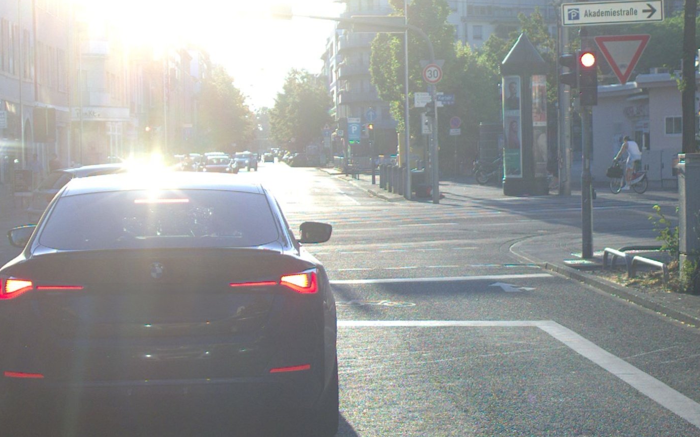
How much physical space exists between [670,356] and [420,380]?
2.50m

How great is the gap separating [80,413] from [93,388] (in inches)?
5.5

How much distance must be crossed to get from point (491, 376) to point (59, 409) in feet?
14.4

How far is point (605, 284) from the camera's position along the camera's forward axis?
21.2 m

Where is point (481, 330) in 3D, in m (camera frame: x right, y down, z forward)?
(1.19, 1.01, 15.64)

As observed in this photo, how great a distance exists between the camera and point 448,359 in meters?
13.3

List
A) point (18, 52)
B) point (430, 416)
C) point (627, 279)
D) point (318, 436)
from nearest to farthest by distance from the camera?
point (318, 436)
point (430, 416)
point (627, 279)
point (18, 52)

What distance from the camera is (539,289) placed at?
66.7 feet

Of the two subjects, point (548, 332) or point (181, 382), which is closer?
point (181, 382)

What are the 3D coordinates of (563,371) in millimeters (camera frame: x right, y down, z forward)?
(1561, 1112, 12629)

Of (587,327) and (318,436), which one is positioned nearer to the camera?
(318,436)

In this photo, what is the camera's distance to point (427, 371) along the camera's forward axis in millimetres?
12454

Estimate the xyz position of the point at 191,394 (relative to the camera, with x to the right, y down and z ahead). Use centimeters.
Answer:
(-76, 84, 836)

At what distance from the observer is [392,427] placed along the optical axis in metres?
9.95

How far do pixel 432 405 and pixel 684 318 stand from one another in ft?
21.9

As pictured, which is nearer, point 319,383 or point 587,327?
point 319,383

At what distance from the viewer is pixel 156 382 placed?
8.35 m

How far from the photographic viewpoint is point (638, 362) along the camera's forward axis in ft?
43.0

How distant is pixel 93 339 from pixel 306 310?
1040 millimetres

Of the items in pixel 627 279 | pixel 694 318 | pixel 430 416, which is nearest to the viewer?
pixel 430 416

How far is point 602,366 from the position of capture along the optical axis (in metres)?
12.9

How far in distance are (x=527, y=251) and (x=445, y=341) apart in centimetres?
1362

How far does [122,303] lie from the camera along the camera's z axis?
28.0ft
